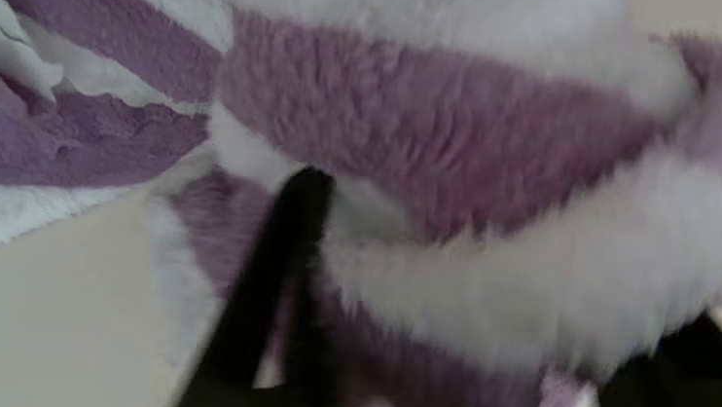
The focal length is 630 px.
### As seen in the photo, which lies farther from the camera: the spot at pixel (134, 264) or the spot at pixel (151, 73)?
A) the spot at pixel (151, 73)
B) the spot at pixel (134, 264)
B

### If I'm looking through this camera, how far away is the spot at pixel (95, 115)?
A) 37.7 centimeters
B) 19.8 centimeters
B

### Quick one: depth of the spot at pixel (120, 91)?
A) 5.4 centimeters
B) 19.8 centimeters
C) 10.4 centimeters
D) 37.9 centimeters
B

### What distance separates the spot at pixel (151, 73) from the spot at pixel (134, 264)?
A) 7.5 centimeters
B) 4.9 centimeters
A

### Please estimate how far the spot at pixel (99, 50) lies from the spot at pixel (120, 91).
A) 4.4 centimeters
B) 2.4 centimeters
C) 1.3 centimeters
C

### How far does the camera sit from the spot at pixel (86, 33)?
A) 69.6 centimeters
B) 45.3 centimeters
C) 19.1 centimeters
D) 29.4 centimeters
C

